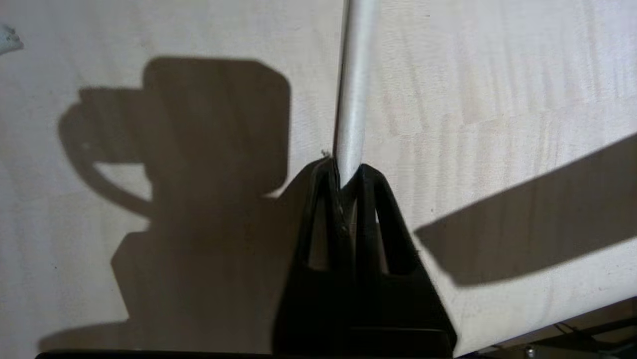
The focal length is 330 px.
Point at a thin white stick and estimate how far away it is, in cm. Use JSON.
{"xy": [359, 16], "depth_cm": 11.6}
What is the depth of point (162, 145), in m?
0.112
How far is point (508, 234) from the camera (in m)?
0.154
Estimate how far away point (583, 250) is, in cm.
16.9
